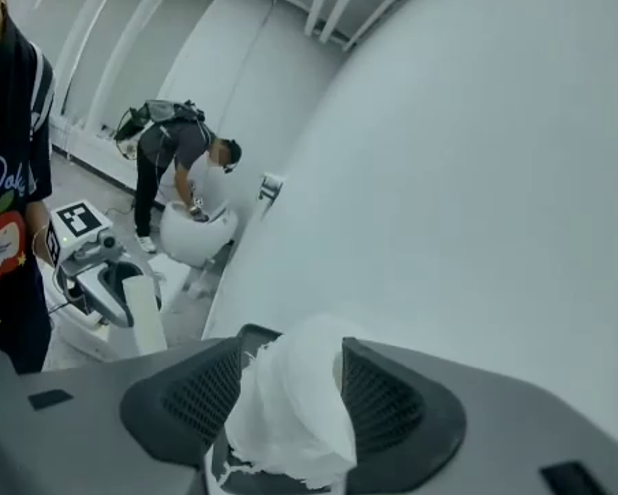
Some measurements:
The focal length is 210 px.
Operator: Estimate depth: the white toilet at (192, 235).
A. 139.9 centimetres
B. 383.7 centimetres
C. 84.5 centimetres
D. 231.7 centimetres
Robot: A
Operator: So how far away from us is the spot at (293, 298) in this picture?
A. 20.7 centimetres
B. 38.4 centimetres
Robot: B
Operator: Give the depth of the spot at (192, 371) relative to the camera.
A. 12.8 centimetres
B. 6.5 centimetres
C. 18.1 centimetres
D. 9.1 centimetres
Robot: B
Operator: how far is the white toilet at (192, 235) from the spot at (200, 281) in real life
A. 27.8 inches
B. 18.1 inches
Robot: B
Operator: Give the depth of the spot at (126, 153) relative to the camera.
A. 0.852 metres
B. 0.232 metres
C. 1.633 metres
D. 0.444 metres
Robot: C
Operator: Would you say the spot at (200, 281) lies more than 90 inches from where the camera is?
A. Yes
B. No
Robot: B
